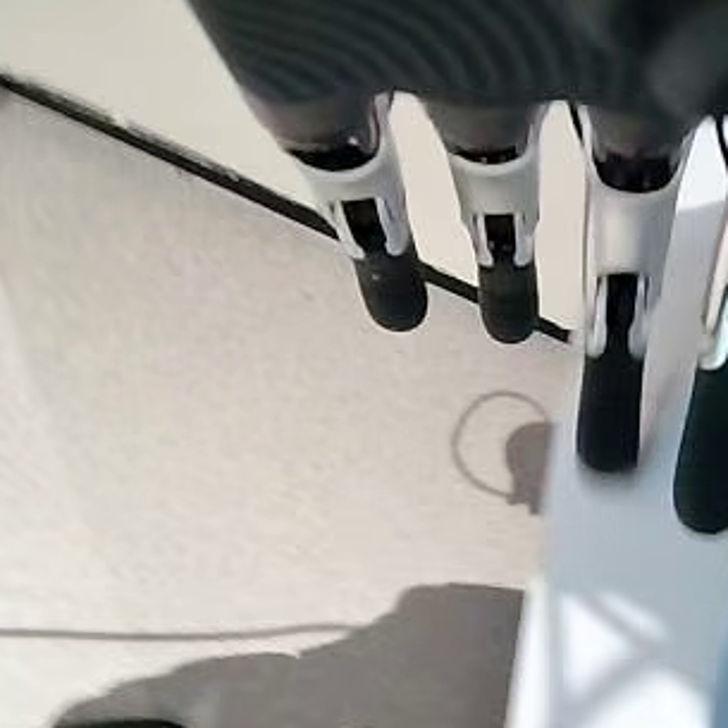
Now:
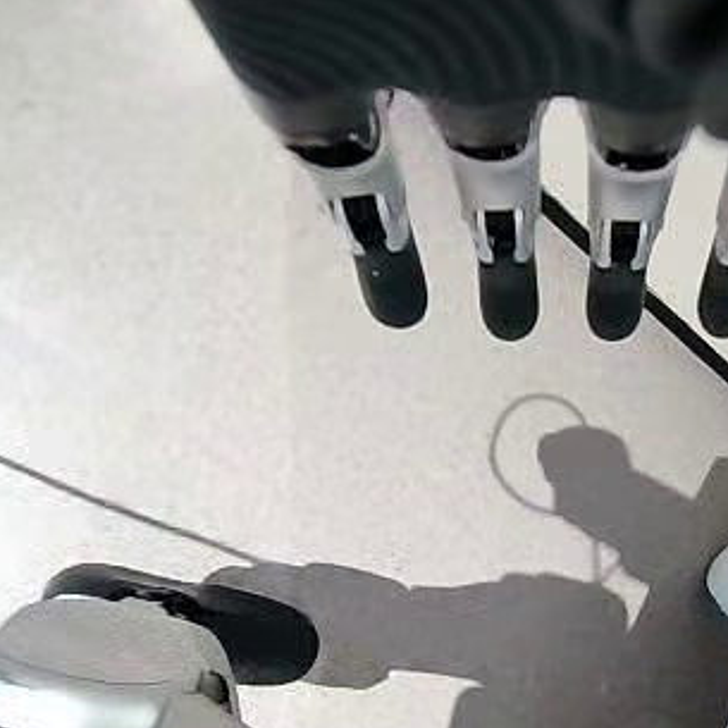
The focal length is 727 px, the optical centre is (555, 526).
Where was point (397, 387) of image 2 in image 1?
[204, 453]
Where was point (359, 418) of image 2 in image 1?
[172, 498]
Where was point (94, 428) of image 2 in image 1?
out of view
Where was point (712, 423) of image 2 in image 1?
[552, 389]
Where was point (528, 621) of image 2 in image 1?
[428, 644]
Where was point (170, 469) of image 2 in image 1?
out of view
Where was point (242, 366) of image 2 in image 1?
[16, 484]
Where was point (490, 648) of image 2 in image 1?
[396, 684]
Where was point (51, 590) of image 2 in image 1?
out of view
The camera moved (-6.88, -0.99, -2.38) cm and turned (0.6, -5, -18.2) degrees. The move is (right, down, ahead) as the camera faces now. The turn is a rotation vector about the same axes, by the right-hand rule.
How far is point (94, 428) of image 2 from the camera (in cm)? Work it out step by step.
Same point in image 1: out of view, so can't triangulate
Depth by eye: about 58.5 cm
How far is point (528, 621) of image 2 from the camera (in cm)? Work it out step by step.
Same point in image 1: (428, 644)
Lens distortion: small
Corrected for the turn = (428, 644) rotated by (-0.6, 5, 18.2) degrees = (460, 615)
Disparity in x = 460 - 528 = -68 px
Pixels from centre = 460 - 555 = -95 px
Depth = (focal length * move right - pixels from centre * move ahead) / disparity = (727 * (-6.88) - (-95) * (-2.38)) / (-68) = (-5001.76 - 226.1) / (-68) = -5227.86 / (-68) = 76.9 cm
